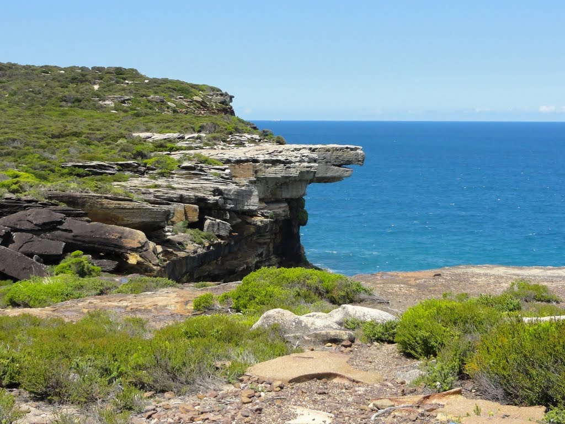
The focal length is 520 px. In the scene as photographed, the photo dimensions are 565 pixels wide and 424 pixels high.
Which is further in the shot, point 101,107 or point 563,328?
point 101,107

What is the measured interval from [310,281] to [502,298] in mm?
5736

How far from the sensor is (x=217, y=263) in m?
27.8

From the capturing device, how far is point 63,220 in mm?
20672

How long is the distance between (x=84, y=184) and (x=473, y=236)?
40396mm

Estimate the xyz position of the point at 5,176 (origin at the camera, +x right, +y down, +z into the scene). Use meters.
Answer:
(-12.37, -1.57, 23.42)

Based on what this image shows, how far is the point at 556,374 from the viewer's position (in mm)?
6129

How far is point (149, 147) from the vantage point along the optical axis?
105 ft

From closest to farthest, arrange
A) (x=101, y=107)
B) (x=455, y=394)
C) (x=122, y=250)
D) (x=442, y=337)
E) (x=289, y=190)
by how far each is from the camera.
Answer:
(x=455, y=394) < (x=442, y=337) < (x=122, y=250) < (x=289, y=190) < (x=101, y=107)

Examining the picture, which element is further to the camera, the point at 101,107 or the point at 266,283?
the point at 101,107

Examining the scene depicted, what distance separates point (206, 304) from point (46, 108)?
1504 inches

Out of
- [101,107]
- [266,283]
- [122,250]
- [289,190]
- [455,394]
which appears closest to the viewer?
[455,394]

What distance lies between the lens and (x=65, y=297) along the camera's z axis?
15.6 meters

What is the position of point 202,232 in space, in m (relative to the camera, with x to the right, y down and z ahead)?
(-3.88, 1.01, 25.50)

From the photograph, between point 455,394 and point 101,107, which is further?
point 101,107

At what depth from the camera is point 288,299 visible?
46.5 ft

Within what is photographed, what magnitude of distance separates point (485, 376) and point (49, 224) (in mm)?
17898

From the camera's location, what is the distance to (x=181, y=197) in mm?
25328

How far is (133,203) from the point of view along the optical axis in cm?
2214

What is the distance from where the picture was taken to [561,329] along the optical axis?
22.6 ft

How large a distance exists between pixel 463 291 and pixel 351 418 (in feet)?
67.7

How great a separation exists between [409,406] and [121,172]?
22871 millimetres

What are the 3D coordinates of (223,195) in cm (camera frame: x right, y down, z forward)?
(-301, -85, 2658)
